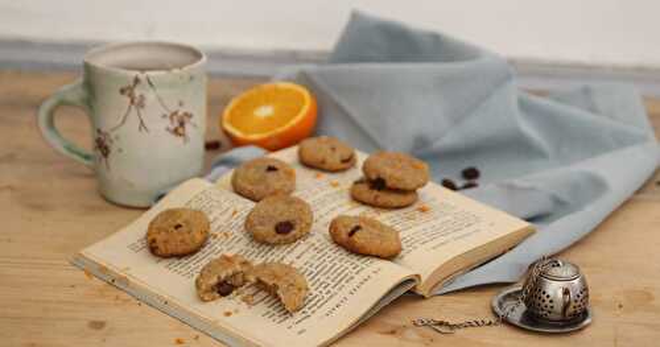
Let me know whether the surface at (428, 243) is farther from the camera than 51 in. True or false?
false
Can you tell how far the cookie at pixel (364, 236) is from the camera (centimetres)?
94.9 cm
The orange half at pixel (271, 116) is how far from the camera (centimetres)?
115.0 cm
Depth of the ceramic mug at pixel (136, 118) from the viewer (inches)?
40.6 in
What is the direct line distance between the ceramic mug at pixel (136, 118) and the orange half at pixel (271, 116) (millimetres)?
143 mm
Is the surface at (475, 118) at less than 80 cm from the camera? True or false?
false
